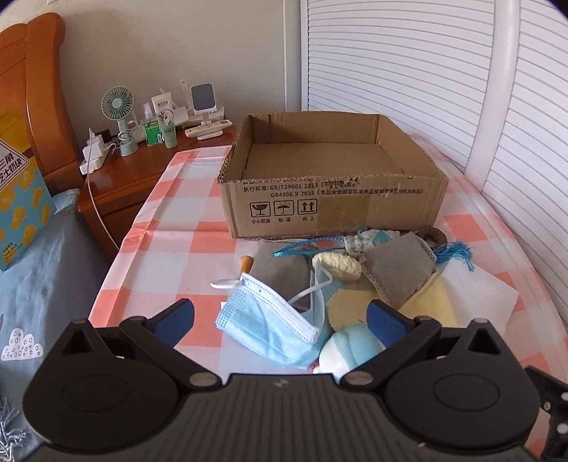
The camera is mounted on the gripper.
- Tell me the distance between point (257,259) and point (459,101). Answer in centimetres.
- 50.2 cm
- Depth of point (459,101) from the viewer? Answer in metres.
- 0.391 m
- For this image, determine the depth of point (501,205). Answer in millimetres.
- 357 mm
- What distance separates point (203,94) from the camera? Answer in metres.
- 0.634 m
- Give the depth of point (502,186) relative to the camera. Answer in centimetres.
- 34.3 cm
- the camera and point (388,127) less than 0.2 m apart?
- no
